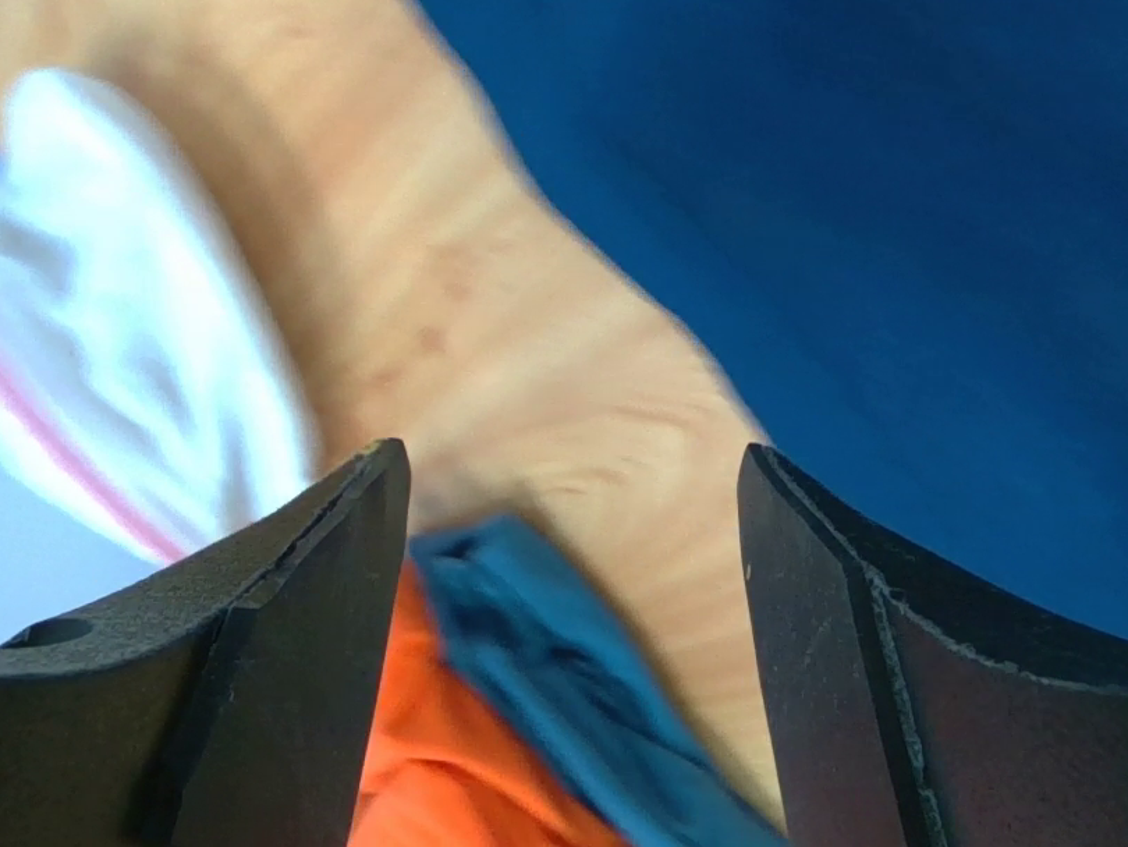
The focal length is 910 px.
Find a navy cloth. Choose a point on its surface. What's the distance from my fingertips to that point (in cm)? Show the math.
Where the fingertips would meet: at (573, 473), depth ~ 14.9 cm
Navy cloth: at (543, 652), depth ~ 27.6 cm
Forward = object depth - fingertip depth = 27.6 - 14.9 = 12.7 cm
Right of the fingertips ~ -1.0 cm
Down from the fingertips ~ 7.1 cm
Straight-line distance = sqrt(forward**2 + right**2 + down**2) = sqrt(12.7**2 + (-1.0)**2 + 7.1**2) = 14.6 cm
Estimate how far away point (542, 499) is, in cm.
28.1
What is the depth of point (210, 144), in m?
0.307
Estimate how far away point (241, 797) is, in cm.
7.6
